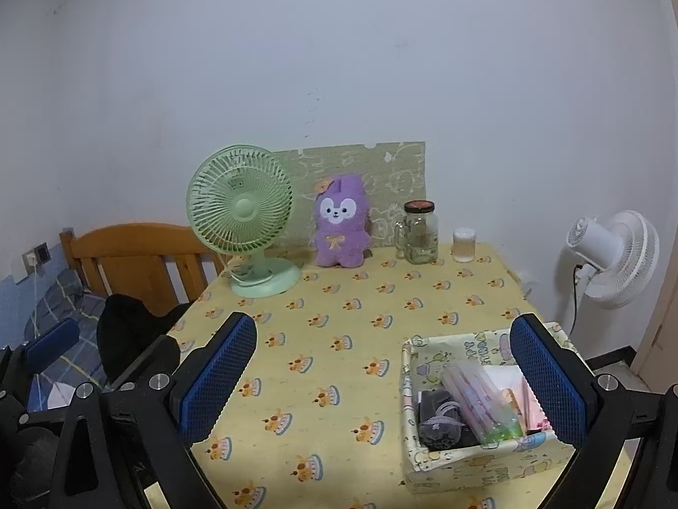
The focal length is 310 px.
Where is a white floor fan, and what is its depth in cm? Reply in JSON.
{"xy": [618, 253], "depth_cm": 63.5}
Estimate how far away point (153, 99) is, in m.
0.68
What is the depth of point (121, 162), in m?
0.73
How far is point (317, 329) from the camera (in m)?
0.51
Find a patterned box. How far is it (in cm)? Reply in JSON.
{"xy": [522, 457], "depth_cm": 19.0}
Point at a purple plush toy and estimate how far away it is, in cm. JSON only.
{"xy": [341, 207], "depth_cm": 71.9}
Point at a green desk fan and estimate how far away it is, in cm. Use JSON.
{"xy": [239, 192], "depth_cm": 50.7}
